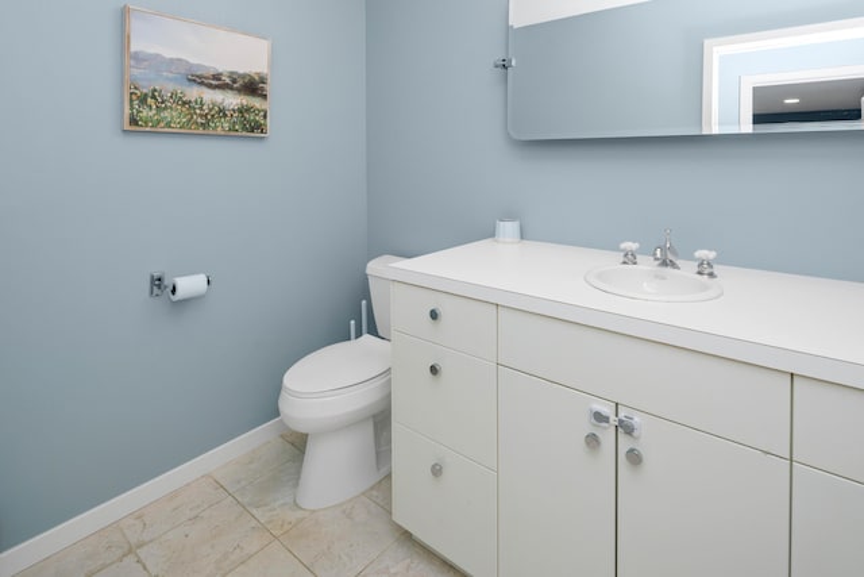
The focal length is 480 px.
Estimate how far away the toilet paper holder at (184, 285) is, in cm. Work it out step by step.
Endpoints: (149, 285), (209, 287)
Real span ≈ 22.0 cm
Apparent span = sqrt((209 - 149)^2 + (287 - 285)^2) = 60 px
Distance = focal length * real span / apparent span = 480 * 22.0 / 60 = 176.0 cm
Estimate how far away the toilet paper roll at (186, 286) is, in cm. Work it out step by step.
Endpoints: (168, 290), (210, 282)
Real span ≈ 15.7 cm
Apparent span = sqrt((210 - 168)^2 + (290 - 282)^2) = 43 px
Distance = focal length * real span / apparent span = 480 * 15.7 / 43 = 175.3 cm
